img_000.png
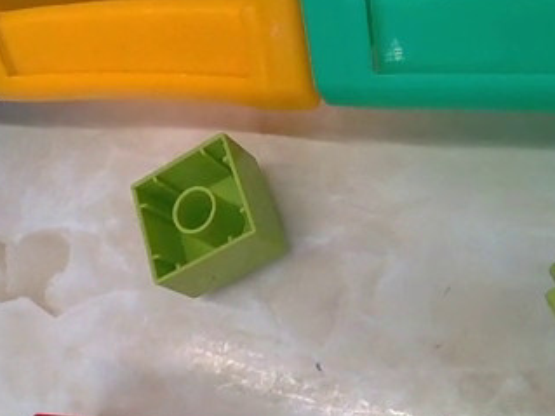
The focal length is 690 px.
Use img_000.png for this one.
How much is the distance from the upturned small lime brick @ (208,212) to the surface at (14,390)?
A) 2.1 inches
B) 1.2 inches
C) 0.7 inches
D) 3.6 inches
D)
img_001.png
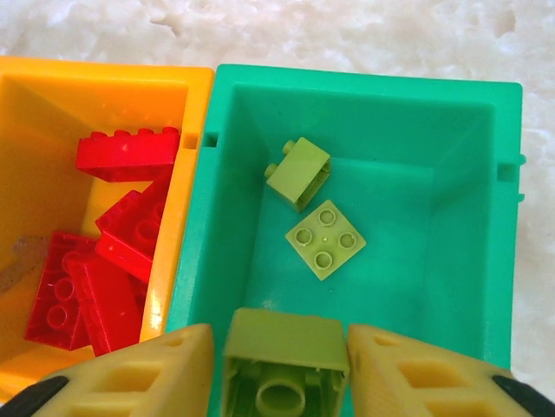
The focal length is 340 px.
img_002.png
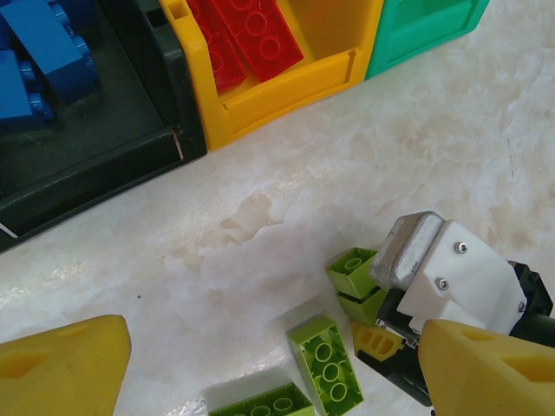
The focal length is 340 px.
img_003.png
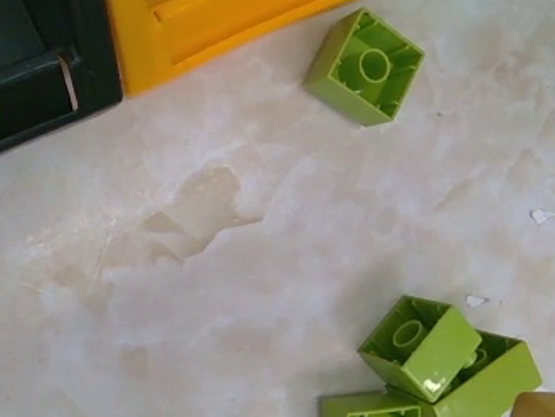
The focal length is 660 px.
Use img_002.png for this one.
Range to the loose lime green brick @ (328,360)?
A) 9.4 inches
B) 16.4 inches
A)
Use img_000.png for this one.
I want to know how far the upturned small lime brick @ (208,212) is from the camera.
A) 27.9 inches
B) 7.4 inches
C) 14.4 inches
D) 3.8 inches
B)
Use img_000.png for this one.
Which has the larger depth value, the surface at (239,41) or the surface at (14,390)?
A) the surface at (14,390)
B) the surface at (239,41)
A)
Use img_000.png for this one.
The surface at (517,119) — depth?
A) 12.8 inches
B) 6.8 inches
B)
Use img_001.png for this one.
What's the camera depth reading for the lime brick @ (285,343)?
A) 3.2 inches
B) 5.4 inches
A)
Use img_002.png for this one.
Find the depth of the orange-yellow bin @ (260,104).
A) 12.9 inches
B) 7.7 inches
B)
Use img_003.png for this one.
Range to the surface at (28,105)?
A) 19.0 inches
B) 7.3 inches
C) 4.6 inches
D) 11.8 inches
B)
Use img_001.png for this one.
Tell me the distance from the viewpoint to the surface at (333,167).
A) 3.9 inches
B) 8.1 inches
B)
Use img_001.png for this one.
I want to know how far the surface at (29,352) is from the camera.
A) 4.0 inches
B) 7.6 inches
B)
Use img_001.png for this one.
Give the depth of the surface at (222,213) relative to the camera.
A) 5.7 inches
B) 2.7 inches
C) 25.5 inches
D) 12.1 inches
A)
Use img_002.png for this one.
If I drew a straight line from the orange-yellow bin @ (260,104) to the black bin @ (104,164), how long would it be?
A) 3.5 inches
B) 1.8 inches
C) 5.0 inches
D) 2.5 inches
A)
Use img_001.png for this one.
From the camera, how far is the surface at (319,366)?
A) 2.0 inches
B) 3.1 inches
B)
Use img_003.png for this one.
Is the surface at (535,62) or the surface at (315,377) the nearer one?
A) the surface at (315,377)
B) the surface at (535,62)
A)
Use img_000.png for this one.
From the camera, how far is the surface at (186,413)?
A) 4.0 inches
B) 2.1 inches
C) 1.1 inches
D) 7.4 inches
D)
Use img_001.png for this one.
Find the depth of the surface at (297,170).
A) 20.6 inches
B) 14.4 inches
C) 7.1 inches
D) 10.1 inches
C)
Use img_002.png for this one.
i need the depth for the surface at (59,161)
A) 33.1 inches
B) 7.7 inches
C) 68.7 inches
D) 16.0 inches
B)
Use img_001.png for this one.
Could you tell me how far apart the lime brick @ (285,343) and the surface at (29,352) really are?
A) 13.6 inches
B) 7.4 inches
B)
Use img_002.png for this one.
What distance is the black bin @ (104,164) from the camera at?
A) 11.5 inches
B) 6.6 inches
B)
